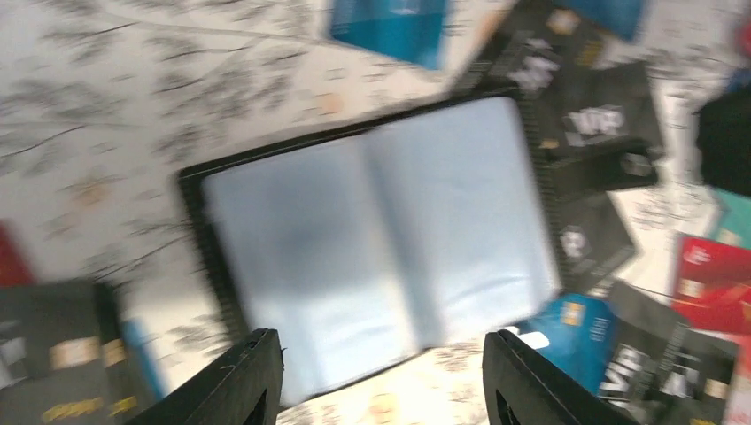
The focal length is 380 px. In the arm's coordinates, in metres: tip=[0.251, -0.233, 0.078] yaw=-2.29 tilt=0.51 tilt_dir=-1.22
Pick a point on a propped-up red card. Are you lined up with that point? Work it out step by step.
Propped-up red card: at (713, 276)
Where the gripper would land: (345, 298)
Offset right in the image ≈ 0.205 m
Offset up in the image ≈ -0.003 m
Image right, in the arm's axes = (cos(yaw), sin(yaw)) = (cos(-2.29), sin(-2.29)) = (-0.659, -0.752)
Image up, in the arm's axes = (-sin(yaw), cos(yaw)) = (0.752, -0.659)
Move = offset right * image right + offset up * image up = 0.205 * (-0.659, -0.752) + (-0.003) * (0.752, -0.659) = (-0.137, -0.152) m
Target = tip + move = (0.251, -0.233) + (-0.137, -0.152) = (0.114, -0.385) m
Length of the move = sqrt((-0.137)^2 + (-0.152)^2) = 0.205 m
Lined up (within 0.02 m)? 0.205 >= 0.02, so no
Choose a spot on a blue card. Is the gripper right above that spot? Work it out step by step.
Blue card: at (392, 27)
Where the gripper would land: (345, 298)
Offset right in the image ≈ 0.023 m
Offset up in the image ≈ 0.116 m
Image right, in the arm's axes = (cos(yaw), sin(yaw)) = (cos(-2.29), sin(-2.29)) = (-0.659, -0.752)
Image up, in the arm's axes = (-sin(yaw), cos(yaw)) = (0.752, -0.659)
Move = offset right * image right + offset up * image up = 0.023 * (-0.659, -0.752) + 0.116 * (0.752, -0.659) = (0.072, -0.094) m
Target = tip + move = (0.251, -0.233) + (0.072, -0.094) = (0.323, -0.327) m
Length of the move = sqrt(0.072^2 + (-0.094)^2) = 0.118 m
Lined up (within 0.02 m)? 0.118 >= 0.02, so no
